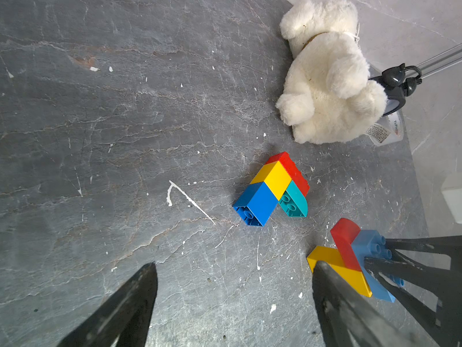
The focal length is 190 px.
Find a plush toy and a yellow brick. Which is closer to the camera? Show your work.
Plush toy: at (330, 103), depth ≈ 29.0 cm
Yellow brick: at (355, 277), depth ≈ 23.1 cm
Compare the depths: 23.1 < 29.0
Closer to the camera: yellow brick
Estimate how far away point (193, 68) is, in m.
0.252
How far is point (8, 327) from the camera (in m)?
0.135
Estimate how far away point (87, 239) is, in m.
0.164
